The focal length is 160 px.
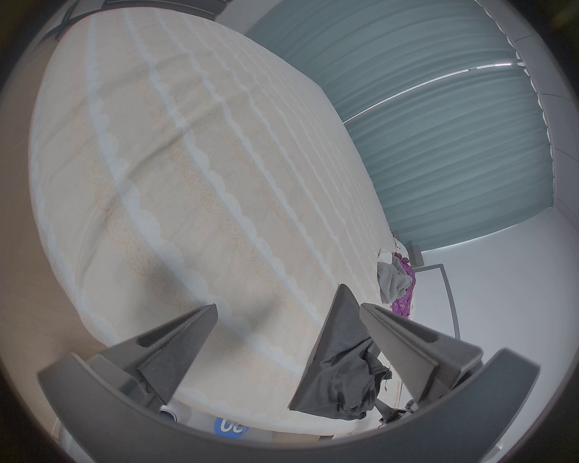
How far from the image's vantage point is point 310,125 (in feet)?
1.288

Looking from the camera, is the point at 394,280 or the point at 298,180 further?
the point at 394,280

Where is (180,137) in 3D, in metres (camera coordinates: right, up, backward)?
(-0.106, 0.092, -0.120)

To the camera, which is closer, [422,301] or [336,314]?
[336,314]

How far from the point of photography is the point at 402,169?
1244mm

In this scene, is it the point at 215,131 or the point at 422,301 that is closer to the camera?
the point at 215,131

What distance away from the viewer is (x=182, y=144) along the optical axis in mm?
121

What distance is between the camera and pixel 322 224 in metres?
0.283

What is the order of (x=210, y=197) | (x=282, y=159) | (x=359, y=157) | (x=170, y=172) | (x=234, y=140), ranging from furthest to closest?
(x=359, y=157) > (x=282, y=159) > (x=234, y=140) > (x=210, y=197) > (x=170, y=172)

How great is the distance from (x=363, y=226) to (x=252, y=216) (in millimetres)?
460

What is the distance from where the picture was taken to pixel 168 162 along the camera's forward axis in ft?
0.356

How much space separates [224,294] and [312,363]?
0.153 metres

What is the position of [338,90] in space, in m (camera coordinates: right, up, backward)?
(0.458, 1.311, -1.100)

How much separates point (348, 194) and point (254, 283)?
0.424 meters

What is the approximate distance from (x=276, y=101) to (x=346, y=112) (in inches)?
53.10

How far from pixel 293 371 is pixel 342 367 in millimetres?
94

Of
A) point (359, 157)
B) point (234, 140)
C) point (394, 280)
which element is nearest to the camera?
point (234, 140)

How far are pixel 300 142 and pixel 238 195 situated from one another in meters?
0.227

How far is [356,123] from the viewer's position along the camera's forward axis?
3.993 ft

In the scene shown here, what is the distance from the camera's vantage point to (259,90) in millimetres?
247

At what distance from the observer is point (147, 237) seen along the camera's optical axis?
88 millimetres

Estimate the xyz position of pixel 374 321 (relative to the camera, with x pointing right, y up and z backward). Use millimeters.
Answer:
(48, -51, -74)

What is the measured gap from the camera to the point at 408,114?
0.952 metres
